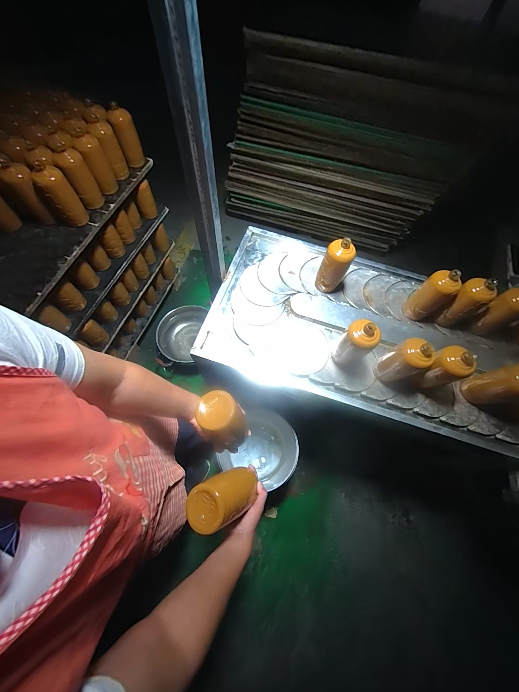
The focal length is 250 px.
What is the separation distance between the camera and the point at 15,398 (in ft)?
0.639

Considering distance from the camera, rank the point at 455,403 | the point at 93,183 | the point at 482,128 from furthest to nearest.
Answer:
the point at 482,128 > the point at 93,183 > the point at 455,403

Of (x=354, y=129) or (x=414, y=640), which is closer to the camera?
(x=414, y=640)

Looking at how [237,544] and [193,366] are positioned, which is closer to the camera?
[237,544]

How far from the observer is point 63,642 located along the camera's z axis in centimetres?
17.5

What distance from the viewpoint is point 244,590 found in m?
1.007

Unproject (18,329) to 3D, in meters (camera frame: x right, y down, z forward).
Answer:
(-0.216, -0.015, 0.221)

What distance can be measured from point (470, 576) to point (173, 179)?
7.685ft

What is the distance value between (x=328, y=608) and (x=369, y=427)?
30.15 inches

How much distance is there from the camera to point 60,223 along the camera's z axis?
2.699 feet

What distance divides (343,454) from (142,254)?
137.0 centimetres

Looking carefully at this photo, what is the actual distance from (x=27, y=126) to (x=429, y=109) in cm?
151.3

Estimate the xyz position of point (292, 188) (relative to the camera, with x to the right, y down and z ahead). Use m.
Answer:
(0.199, -0.952, 1.494)

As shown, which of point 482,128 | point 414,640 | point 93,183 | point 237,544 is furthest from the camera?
point 482,128

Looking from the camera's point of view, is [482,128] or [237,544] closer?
[237,544]

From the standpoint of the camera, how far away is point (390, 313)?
2.691 feet

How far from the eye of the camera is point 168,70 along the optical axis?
0.678 m

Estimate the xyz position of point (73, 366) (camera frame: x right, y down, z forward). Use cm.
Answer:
(-21.5, 2.3, 28.5)

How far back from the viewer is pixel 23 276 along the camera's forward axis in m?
0.740

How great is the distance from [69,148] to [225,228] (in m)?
1.099

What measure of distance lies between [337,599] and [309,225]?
202.4 centimetres

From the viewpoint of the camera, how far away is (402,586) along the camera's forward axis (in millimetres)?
1051

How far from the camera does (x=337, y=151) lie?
126.9cm
